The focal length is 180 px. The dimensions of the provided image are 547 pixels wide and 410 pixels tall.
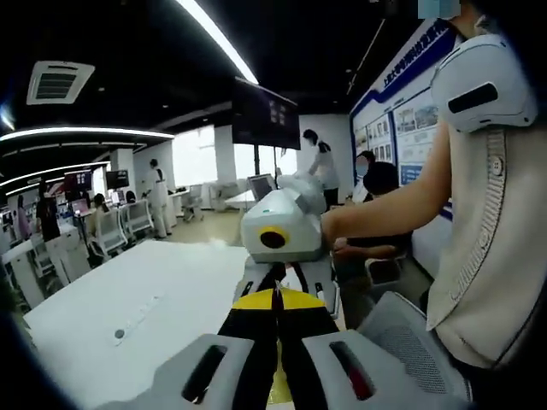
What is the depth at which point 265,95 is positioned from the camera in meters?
0.885

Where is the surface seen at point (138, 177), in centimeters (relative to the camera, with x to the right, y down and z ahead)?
(-503.9, -101.3, 514.2)

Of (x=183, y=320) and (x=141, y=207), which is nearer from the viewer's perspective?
(x=183, y=320)

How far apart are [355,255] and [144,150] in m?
7.002

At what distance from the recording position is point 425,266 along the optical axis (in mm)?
1391

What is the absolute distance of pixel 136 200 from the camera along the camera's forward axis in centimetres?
238.0

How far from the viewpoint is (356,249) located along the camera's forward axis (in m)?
0.914

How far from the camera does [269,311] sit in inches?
3.06

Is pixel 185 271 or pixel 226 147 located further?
pixel 226 147

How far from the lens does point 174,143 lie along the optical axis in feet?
16.299

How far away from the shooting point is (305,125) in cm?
449.6

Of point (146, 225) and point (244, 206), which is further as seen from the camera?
point (146, 225)

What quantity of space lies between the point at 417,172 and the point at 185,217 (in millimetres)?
4875

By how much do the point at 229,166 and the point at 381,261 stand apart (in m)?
4.782

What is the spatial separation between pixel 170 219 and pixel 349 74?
4.961 meters

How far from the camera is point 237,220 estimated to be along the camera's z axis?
13.591ft

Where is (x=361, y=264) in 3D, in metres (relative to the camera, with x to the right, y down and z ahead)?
(0.478, 0.337, 0.911)
